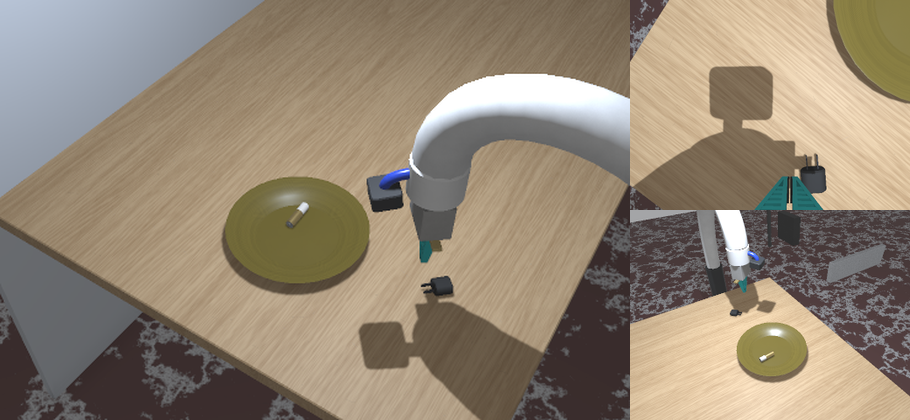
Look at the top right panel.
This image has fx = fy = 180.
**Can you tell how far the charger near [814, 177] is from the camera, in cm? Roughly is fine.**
20 cm.

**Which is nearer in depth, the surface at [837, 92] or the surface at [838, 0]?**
The surface at [838, 0].

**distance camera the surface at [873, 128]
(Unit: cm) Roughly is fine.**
21 cm.

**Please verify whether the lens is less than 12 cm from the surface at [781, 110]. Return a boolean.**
False

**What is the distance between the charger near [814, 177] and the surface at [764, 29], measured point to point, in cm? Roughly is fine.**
18 cm.

